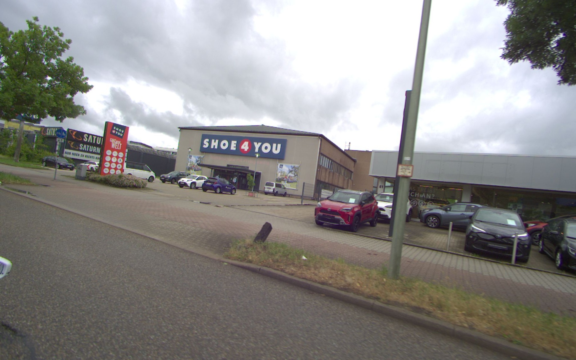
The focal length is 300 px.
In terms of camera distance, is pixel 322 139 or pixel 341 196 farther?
pixel 322 139

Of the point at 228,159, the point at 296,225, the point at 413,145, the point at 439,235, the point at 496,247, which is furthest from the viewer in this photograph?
the point at 228,159

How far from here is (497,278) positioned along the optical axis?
6.85 meters

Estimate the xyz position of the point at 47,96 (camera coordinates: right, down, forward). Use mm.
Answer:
(-11689, -4257, 14312)

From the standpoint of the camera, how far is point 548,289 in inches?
255

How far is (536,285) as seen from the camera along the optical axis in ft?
22.0

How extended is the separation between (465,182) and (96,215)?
54.5 feet

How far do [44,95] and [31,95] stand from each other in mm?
757

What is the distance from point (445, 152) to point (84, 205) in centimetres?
1704

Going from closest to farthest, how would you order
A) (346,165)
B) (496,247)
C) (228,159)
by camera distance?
(496,247), (228,159), (346,165)

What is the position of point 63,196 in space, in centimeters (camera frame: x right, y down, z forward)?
(-914, 33, 1198)

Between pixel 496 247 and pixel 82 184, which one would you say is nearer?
pixel 496 247

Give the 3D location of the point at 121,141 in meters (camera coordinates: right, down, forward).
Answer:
(-12.91, -3.45, 22.76)

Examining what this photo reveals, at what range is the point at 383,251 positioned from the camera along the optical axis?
28.1ft

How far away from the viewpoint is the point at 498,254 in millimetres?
9306

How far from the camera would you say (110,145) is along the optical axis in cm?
2215

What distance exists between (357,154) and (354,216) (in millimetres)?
61043

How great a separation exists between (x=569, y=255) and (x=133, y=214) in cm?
1321

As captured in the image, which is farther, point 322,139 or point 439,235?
point 322,139

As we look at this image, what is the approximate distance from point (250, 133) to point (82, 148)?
29.4 metres

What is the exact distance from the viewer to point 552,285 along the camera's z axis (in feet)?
22.3

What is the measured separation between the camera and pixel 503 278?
686cm

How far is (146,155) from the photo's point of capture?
2518 inches
